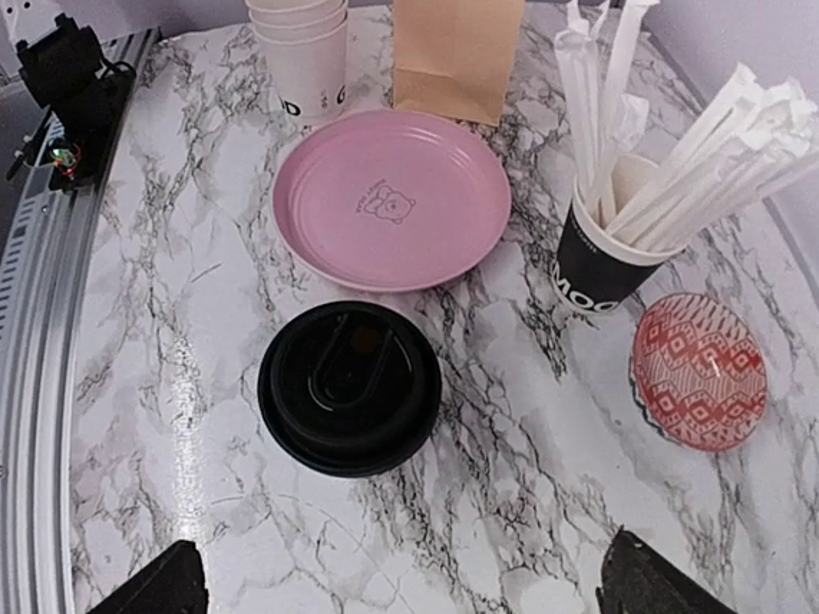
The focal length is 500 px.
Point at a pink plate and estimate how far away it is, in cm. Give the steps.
Position in the image: (390, 201)
Endpoints: (273, 201), (509, 201)
Span in pixels = 509 - 273 = 236 px
Real span ≈ 19.6 cm
Depth = focal length * real span / span in pixels = 500 * 19.6 / 236 = 41.5 cm
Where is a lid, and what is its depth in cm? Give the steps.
Position in the image: (349, 375)
Endpoints: (258, 388), (439, 388)
Span in pixels = 439 - 258 = 181 px
Real span ≈ 8.6 cm
Depth = focal length * real span / span in pixels = 500 * 8.6 / 181 = 23.8 cm
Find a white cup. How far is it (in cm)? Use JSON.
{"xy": [307, 66], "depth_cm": 40.0}
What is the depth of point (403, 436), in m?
0.22
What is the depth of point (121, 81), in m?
0.51
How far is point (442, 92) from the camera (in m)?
0.45
